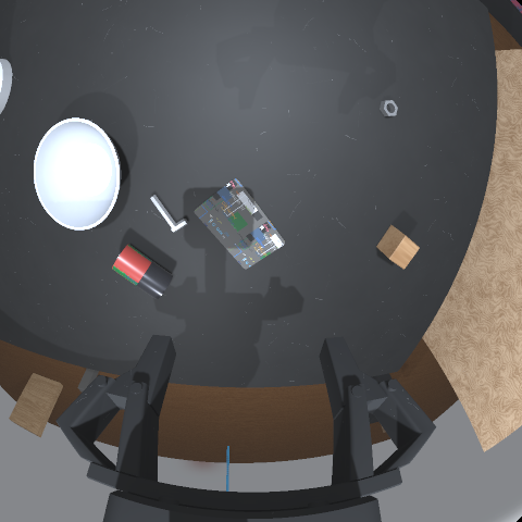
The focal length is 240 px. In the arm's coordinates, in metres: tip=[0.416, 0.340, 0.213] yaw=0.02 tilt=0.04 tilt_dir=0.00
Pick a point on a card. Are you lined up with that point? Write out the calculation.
Card: at (239, 224)
Going straight down, the gripper lands at: (242, 220)
Gap right in the picture ≈ -0.002 m
Gap up in the picture ≈ -0.005 m
Picture right, in the arm's axes = (cos(yaw), sin(yaw)) = (cos(0.02), sin(0.02)) = (1.000, 0.020)
Picture up, in the arm's axes = (-sin(yaw), cos(yaw)) = (-0.020, 1.000)
Move = gap right × picture right + gap up × picture up = -0.002 × (1.000, 0.020) + (-0.005) × (-0.020, 1.000) = (-0.002, -0.005) m
New position = tip + move = (0.416, 0.340) + (-0.002, -0.005) = (0.414, 0.335) m
Distance to move = √((-0.002)² + (-0.005)²) = 0.005 m
Lined up (within 0.02 m)? 0.005 < 0.02, so yes
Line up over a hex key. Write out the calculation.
Hex key: at (168, 215)
Going straight down, the gripper lands at: (242, 220)
Gap right in the picture ≈ -0.073 m
Gap up in the picture ≈ 0.008 m
Picture right, in the arm's axes = (cos(yaw), sin(yaw)) = (cos(0.02), sin(0.02)) = (1.000, 0.020)
Picture up, in the arm's axes = (-sin(yaw), cos(yaw)) = (-0.020, 1.000)
Move = gap right × picture right + gap up × picture up = -0.073 × (1.000, 0.020) + 0.008 × (-0.020, 1.000) = (-0.073, 0.007) m
New position = tip + move = (0.416, 0.340) + (-0.073, 0.007) = (0.343, 0.347) m
Distance to move = √((-0.073)² + 0.007²) = 0.073 m
Lined up to begin with (within 0.02 m)? 0.073 ≥ 0.02, so no
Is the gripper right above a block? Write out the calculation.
Block: at (397, 247)
Going straight down, the gripper lands at: (242, 220)
Gap right in the picture ≈ 0.166 m
Gap up in the picture ≈ -0.015 m
Picture right, in the arm's axes = (cos(yaw), sin(yaw)) = (cos(0.02), sin(0.02)) = (1.000, 0.020)
Picture up, in the arm's axes = (-sin(yaw), cos(yaw)) = (-0.020, 1.000)
Move = gap right × picture right + gap up × picture up = 0.166 × (1.000, 0.020) + (-0.015) × (-0.020, 1.000) = (0.166, -0.012) m
New position = tip + move = (0.416, 0.340) + (0.166, -0.012) = (0.582, 0.328) m
Distance to move = √(0.166² + (-0.012)²) = 0.166 m
Lined up (within 0.02 m)? 0.166 ≥ 0.02, so no
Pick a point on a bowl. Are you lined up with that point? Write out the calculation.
Bowl: at (77, 173)
Going straight down, the gripper lands at: (242, 220)
Gap right in the picture ≈ -0.173 m
Gap up in the picture ≈ 0.064 m
Picture right, in the arm's axes = (cos(yaw), sin(yaw)) = (cos(0.02), sin(0.02)) = (1.000, 0.020)
Picture up, in the arm's axes = (-sin(yaw), cos(yaw)) = (-0.020, 1.000)
Move = gap right × picture right + gap up × picture up = -0.173 × (1.000, 0.020) + 0.064 × (-0.020, 1.000) = (-0.174, 0.061) m
New position = tip + move = (0.416, 0.340) + (-0.174, 0.061) = (0.242, 0.401) m
Distance to move = √((-0.174)² + 0.061²) = 0.184 m
Lined up (within 0.02 m)? 0.184 ≥ 0.02, so no
